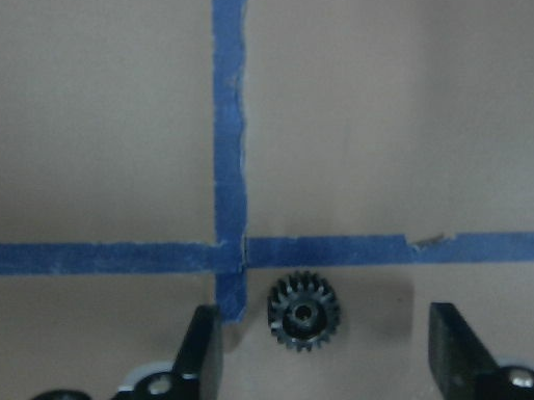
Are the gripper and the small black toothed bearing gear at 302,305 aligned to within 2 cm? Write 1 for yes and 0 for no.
1
